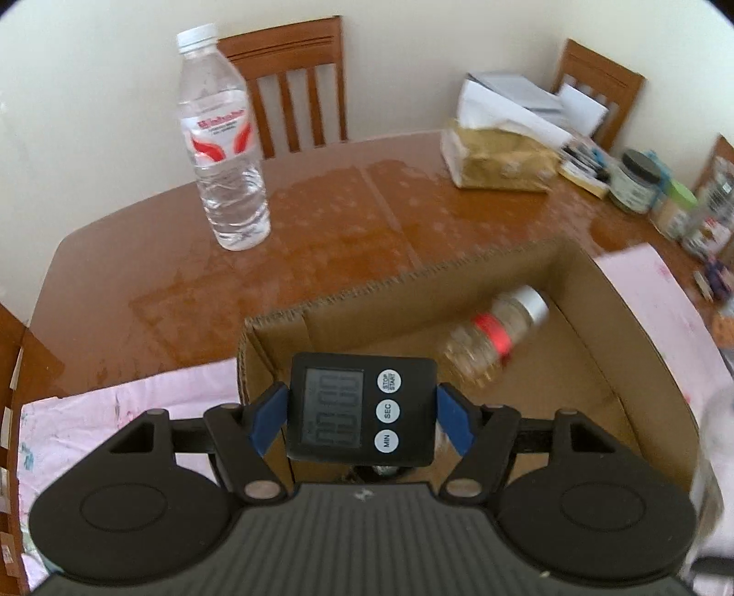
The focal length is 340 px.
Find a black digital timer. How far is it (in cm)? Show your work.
Pixel: (360, 411)
Opposite edges: (359, 464), (364, 355)
Span in pixels = √((364 − 359)² + (464 − 355)²) = 109 px
True span ≈ 4.8 cm
Distance = focal length × true span / span in pixels = 340 × 4.8 / 109 = 15.0 cm
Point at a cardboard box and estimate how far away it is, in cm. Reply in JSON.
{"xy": [592, 361], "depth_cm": 22.6}
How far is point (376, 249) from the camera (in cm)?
32.1
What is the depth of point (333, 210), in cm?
35.7
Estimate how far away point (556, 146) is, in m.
0.311
